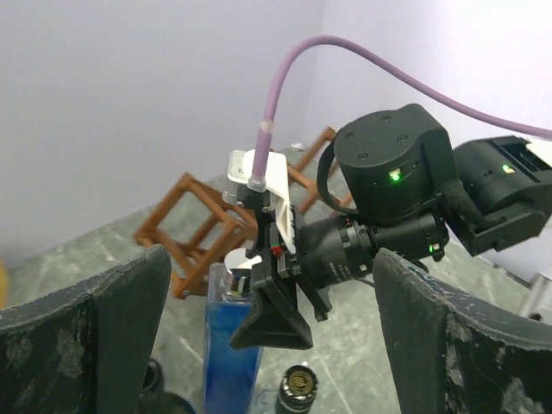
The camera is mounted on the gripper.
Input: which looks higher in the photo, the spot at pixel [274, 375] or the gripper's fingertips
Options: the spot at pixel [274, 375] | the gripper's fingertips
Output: the gripper's fingertips
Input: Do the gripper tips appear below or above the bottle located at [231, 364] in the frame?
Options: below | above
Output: above
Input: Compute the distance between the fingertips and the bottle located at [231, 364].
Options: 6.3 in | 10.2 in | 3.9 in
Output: 10.2 in
